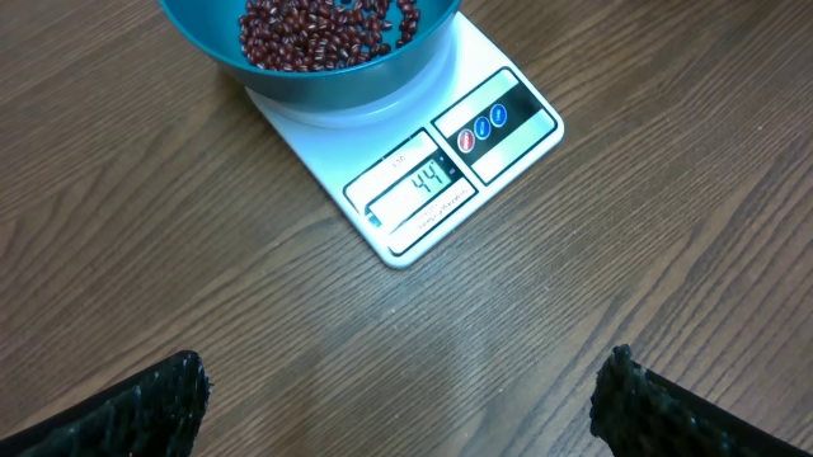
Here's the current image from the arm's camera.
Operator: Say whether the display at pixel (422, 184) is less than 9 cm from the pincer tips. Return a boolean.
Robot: False
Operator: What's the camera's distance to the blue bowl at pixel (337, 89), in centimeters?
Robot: The distance from the camera to the blue bowl at pixel (337, 89) is 20.5 cm.
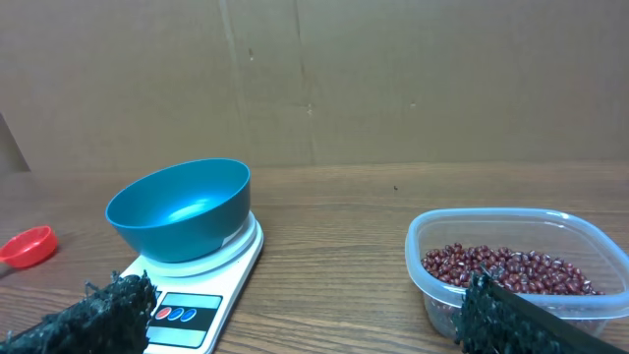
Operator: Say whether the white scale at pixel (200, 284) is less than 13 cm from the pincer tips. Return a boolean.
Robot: False
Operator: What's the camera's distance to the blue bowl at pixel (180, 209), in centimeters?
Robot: The distance from the camera to the blue bowl at pixel (180, 209) is 44.7 cm.
